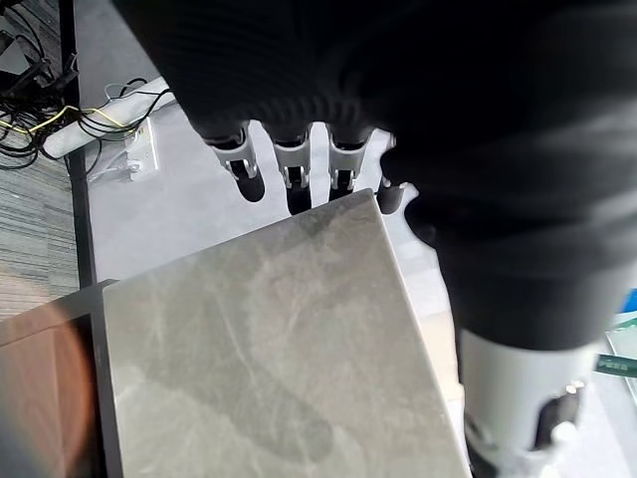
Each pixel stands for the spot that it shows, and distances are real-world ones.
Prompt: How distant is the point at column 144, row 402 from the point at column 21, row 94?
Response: 98.3 centimetres.

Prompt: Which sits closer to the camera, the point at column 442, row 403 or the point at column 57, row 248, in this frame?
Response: The point at column 442, row 403.

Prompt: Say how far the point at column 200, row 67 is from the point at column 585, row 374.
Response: 11.3 centimetres.

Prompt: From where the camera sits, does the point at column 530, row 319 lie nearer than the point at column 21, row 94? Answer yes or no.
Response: Yes.

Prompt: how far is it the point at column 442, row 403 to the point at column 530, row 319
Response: 7.4 centimetres.

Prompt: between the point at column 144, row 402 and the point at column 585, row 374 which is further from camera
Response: The point at column 144, row 402.

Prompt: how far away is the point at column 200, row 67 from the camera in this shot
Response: 6.9 centimetres.

